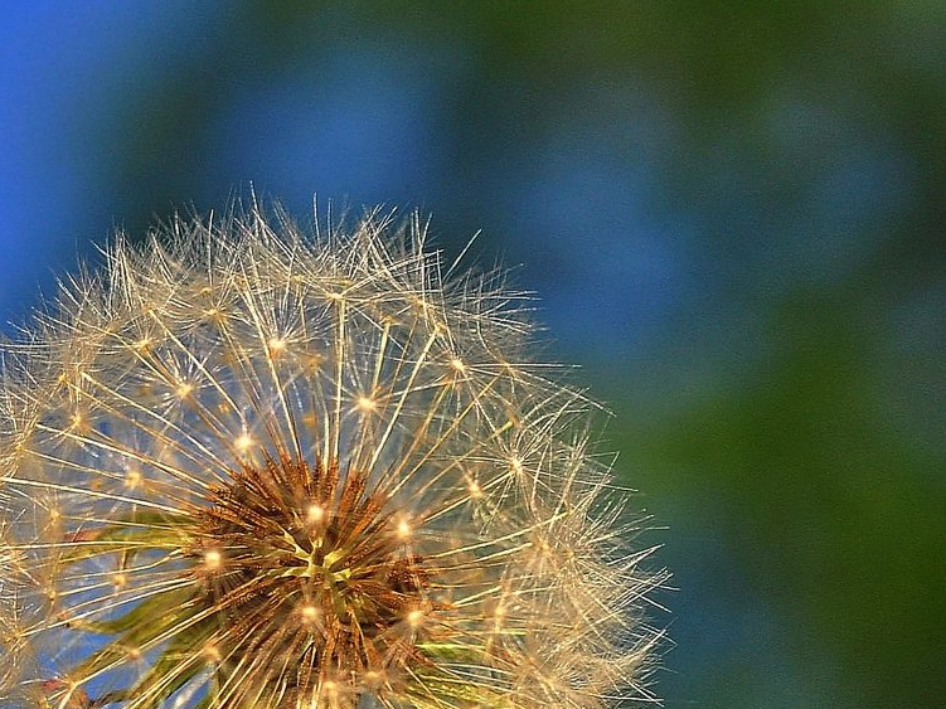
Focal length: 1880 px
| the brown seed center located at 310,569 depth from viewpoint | 11 cm |
